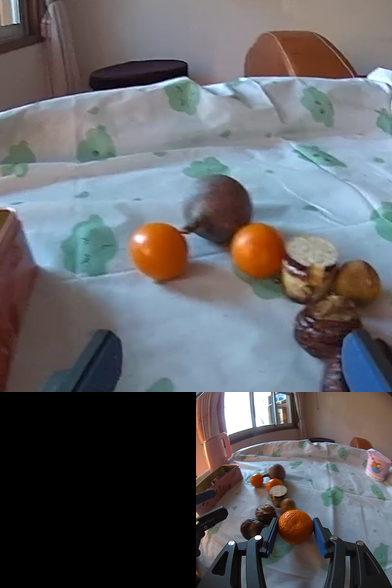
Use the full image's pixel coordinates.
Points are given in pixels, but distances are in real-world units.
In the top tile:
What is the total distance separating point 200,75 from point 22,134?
220.7 cm

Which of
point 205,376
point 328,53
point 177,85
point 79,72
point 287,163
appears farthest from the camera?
point 79,72

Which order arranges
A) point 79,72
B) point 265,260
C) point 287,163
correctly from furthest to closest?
point 79,72 → point 287,163 → point 265,260

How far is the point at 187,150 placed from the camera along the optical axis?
0.391m

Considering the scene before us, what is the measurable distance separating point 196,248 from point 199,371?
0.325ft

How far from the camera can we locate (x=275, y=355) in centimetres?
16.7

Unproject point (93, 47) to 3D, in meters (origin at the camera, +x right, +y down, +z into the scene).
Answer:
(-0.727, -1.058, 2.353)

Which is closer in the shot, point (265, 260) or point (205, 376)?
point (205, 376)

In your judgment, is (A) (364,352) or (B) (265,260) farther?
(B) (265,260)

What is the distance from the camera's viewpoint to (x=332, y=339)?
154 millimetres

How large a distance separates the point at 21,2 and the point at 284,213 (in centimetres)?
228.3

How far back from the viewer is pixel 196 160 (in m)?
0.382

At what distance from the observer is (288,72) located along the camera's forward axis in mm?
1308

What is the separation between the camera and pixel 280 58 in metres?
1.381

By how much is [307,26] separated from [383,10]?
0.591 m

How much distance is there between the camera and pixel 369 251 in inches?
9.23

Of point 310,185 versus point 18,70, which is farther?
point 18,70

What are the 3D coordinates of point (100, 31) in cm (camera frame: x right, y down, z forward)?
(-67.3, -115.6, 230.8)

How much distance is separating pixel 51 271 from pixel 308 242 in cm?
17.0

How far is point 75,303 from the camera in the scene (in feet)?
0.677

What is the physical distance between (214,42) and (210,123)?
2.154m

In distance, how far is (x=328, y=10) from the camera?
7.106 ft

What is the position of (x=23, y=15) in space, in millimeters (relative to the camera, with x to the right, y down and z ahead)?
(-1073, -1131, 1876)
